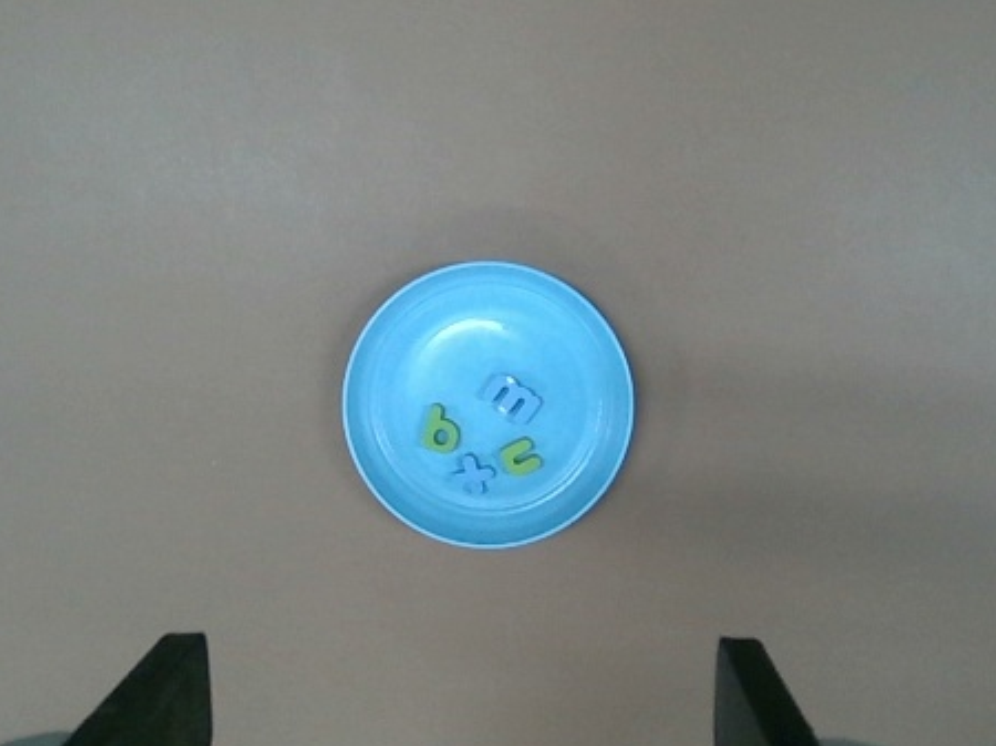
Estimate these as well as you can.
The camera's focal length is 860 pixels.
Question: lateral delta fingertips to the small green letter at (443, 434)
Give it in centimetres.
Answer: It's 4.2 cm to the left.

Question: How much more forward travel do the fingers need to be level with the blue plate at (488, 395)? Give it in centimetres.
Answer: Roughly 44.6 cm.

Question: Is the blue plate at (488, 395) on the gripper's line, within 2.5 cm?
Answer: Yes

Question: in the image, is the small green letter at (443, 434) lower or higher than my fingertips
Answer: The small green letter at (443, 434) is higher in the image.

